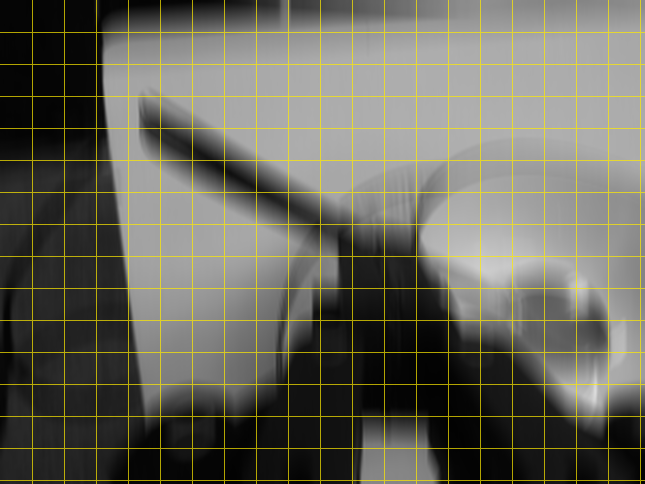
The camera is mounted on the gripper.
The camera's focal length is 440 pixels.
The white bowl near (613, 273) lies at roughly 168 mm from the camera.
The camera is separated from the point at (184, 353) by 185 mm.
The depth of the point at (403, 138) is 287 mm.
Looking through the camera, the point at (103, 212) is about 1099 mm away.
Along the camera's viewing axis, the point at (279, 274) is 214 mm out.
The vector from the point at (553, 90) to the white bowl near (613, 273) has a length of 229 mm.
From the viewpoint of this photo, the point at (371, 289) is 87 mm away.
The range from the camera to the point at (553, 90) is 340 mm.
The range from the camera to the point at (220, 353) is 187 mm.
